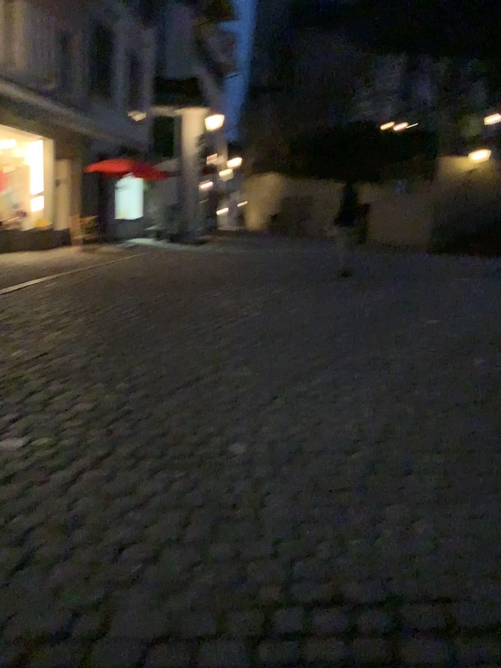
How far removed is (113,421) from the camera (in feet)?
11.2

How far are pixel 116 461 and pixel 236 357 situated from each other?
1.93 meters

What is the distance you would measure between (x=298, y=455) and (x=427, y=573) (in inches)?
39.5

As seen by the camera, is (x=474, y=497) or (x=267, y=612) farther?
(x=474, y=497)

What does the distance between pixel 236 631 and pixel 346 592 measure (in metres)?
0.39

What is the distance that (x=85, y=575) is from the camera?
2050 millimetres

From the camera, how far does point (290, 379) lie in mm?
4120

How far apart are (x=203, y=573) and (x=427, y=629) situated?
744 millimetres

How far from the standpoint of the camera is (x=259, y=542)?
2222mm

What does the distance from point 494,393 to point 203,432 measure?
75.0 inches

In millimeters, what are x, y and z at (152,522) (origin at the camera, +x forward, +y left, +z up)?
(2369, 388, -749)

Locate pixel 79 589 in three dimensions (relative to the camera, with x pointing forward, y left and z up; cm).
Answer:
(198, 56, -85)

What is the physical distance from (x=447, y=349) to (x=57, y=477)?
11.0ft

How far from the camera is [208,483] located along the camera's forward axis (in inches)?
105

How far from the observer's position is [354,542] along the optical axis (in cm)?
221

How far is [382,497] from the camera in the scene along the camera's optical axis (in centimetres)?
253

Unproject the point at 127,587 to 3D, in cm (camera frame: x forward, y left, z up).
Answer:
(199, 41, -84)

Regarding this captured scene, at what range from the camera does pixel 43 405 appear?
12.2ft

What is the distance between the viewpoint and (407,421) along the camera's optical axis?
3.35 metres
